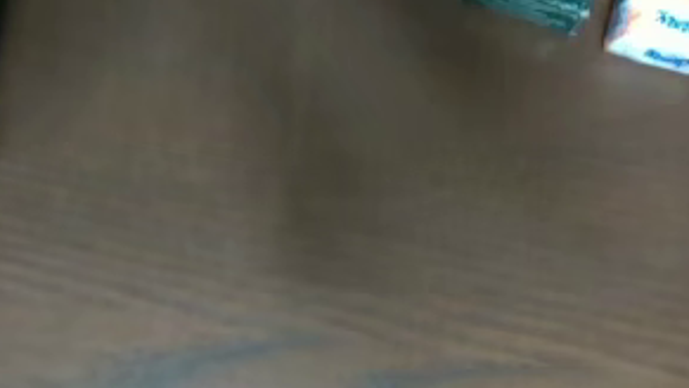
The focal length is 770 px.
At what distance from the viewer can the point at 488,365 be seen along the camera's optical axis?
348 millimetres

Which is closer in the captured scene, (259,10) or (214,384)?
(214,384)

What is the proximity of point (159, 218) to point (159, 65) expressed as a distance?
0.073 m

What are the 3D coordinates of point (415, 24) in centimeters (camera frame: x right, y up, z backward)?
(3.6, 8.2, -38.4)

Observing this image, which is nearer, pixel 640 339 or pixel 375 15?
pixel 640 339

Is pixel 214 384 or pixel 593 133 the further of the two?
pixel 593 133

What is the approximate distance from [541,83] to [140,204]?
7.85 inches

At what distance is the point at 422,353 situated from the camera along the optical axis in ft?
1.141

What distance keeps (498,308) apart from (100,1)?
0.236 m

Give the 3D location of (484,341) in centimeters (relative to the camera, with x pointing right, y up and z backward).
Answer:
(6.5, -6.9, -35.0)

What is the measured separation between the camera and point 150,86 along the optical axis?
14.60 inches

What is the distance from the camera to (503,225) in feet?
1.190

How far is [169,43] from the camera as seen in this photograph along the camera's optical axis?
376 mm

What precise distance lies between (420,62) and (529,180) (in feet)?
0.256

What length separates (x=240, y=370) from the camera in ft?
1.126

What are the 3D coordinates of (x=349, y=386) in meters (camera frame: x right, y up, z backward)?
(0.003, -0.088, -0.343)

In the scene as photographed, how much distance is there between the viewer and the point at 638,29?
36.2cm

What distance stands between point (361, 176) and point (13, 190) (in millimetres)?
157

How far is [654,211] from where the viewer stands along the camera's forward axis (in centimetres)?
36.8

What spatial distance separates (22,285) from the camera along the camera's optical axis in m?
0.348

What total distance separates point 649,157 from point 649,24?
0.063m
